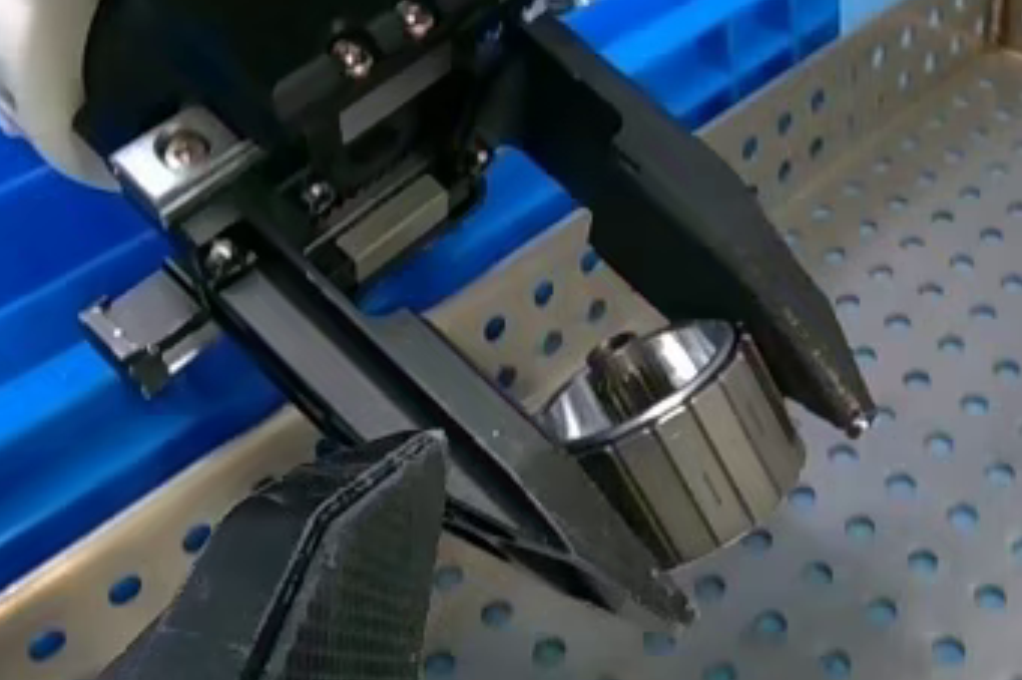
Input: Quick check: width of the metal roller @ x=674, y=419? Use cm. A rough figure will do.
Output: 3 cm.
Input: What depth would a depth sensor at the camera report for the metal roller @ x=674, y=419? Use cm. A rough figure will do.
Output: 15 cm.
